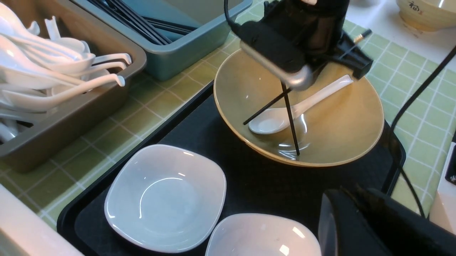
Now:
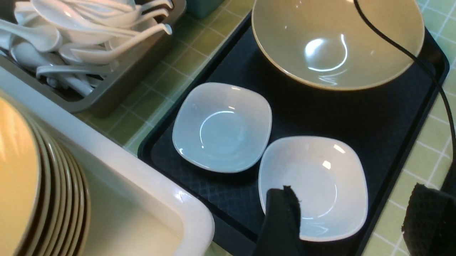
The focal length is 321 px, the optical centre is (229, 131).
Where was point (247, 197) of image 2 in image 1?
out of view
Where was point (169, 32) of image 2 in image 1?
[122, 84]
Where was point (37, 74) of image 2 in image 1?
out of view
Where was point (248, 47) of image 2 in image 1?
[208, 115]
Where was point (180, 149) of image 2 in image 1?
[112, 219]
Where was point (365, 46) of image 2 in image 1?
[325, 126]
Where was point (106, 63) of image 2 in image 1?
[43, 110]
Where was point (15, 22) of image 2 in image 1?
out of view
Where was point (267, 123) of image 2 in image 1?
[220, 195]
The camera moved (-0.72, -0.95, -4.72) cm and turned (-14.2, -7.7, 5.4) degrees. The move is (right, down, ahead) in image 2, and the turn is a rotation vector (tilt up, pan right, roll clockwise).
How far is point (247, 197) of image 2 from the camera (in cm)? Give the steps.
Match in image 1: out of view, so can't triangulate
Depth ≈ 40.6 cm
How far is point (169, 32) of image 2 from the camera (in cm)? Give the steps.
Match in image 1: (122, 84)
Lens distortion: small
Without the rotation = (122, 84) rotated by (14.2, 7.7, -5.4) degrees = (155, 10)
Disparity in y = 10 − 32 = -22 px
Pixels from centre = 10 − 131 = -121 px
Depth = (focal length × move down − pixels from centre × move ahead) / disparity = (321 × (-0.95) − (-121) × (-4.72)) / (-22) = (-304.95 − 571.12) / (-22) = -876.07 / (-22) = 39.8 cm
